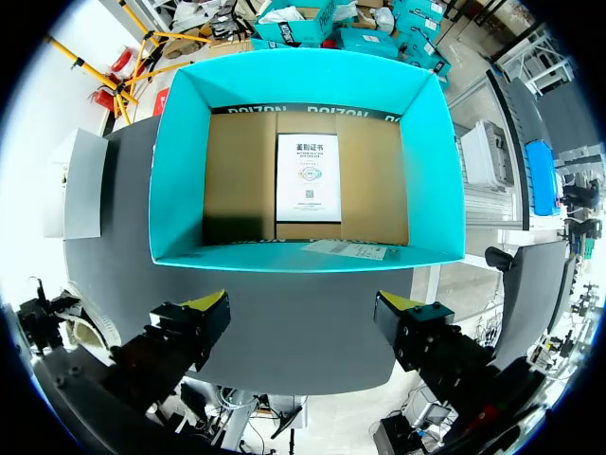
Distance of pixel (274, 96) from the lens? approx. 29.6 cm
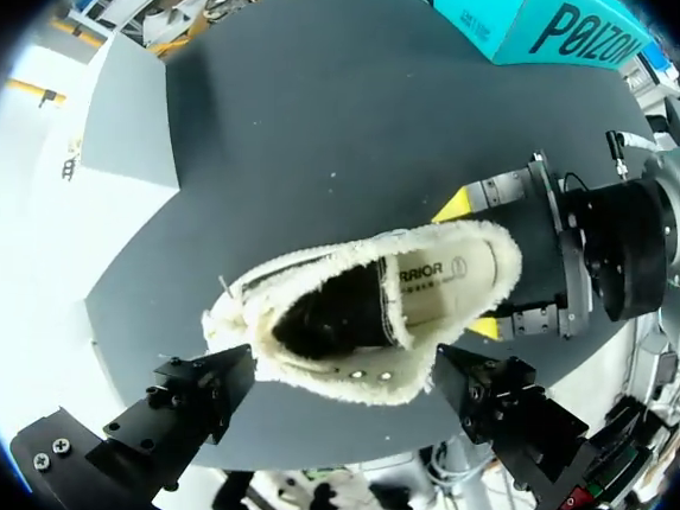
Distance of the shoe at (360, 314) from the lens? approx. 19.0 cm
